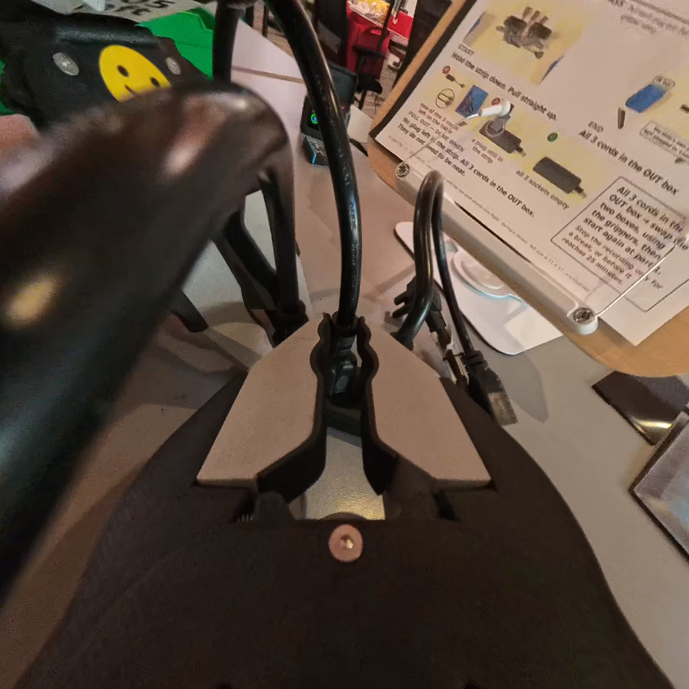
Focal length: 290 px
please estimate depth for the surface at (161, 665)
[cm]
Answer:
Roughly 3.8 centimeters from the viewpoint.
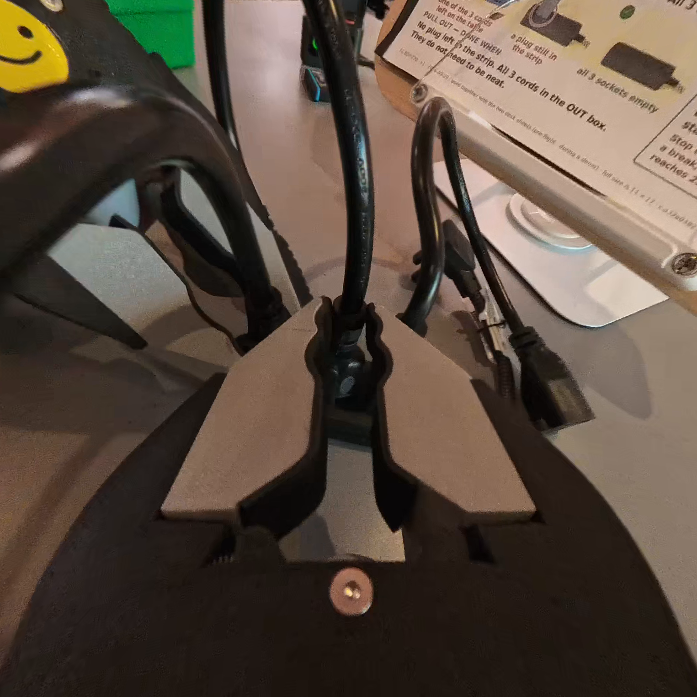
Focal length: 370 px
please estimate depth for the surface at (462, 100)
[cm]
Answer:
Roughly 24.2 centimeters from the viewpoint.
